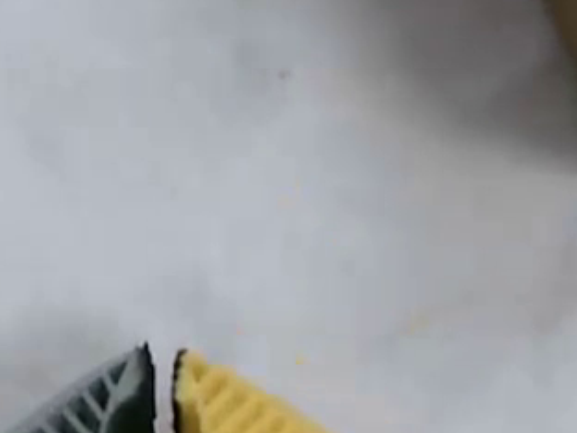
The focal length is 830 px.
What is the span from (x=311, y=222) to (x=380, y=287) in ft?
0.05

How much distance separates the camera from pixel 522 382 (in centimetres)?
14.1

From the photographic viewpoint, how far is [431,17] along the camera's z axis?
15.2 centimetres

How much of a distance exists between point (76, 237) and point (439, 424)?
0.230ft

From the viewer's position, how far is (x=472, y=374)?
0.463 feet

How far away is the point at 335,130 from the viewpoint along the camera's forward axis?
0.487 ft

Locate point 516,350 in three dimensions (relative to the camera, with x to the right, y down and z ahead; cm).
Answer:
(3.7, 2.2, 14.2)

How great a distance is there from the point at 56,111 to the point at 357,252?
0.200 feet

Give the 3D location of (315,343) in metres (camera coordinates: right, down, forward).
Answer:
(0.004, 0.022, 0.143)

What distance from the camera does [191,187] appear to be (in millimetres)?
148

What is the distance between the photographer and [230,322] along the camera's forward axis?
0.14 meters

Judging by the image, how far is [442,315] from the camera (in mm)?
143

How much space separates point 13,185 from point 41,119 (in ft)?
0.04

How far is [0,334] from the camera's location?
14.6cm

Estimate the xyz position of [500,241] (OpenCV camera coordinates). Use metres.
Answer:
(0.035, 0.004, 0.144)

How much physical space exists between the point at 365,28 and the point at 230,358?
2.48 inches

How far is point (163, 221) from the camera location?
0.484 feet
